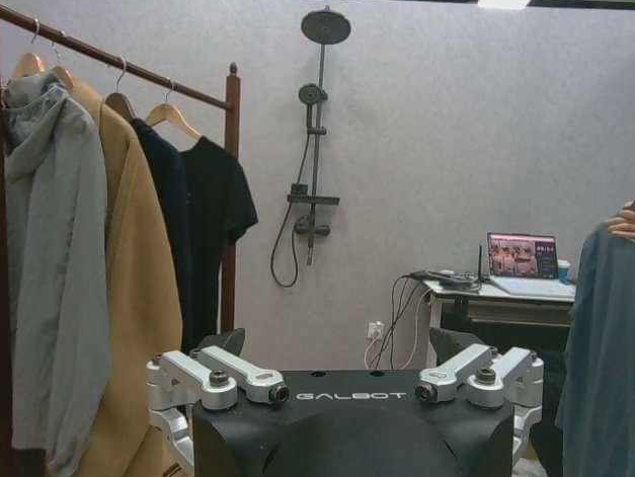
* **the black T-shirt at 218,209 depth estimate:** 4 feet
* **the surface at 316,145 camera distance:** 7 feet
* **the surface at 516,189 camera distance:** 7 feet
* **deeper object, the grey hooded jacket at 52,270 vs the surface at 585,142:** the surface at 585,142
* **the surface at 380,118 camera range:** 7 feet
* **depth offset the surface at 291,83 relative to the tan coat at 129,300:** 5 feet
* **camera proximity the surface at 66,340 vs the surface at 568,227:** the surface at 66,340
